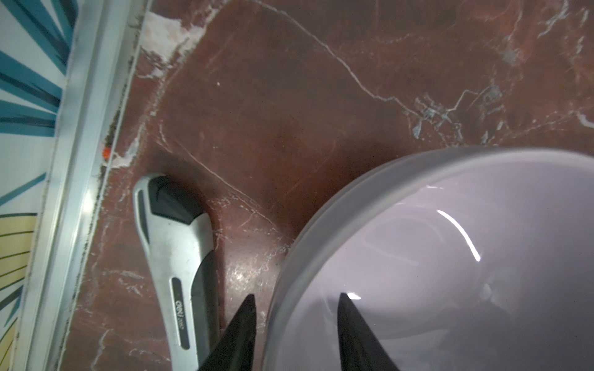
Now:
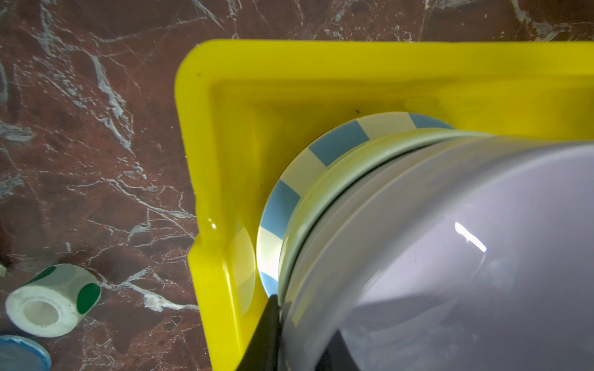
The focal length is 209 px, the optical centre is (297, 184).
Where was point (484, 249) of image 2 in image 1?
moved
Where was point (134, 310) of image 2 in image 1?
out of view
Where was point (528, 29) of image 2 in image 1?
out of view
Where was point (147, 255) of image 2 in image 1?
out of view
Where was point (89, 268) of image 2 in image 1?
out of view
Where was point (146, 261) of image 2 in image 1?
out of view
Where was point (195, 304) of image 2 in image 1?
out of view
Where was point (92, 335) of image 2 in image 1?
out of view
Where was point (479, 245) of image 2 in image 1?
moved
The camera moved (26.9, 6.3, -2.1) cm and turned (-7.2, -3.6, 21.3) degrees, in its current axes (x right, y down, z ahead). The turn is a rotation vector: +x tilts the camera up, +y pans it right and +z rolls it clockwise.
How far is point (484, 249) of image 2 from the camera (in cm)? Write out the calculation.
Same point in image 1: it moved, so can't triangulate
Estimated depth ≈ 11.0 cm
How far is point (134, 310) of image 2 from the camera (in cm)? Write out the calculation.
Same point in image 1: out of view, so can't triangulate
Estimated depth ≈ 22.2 cm
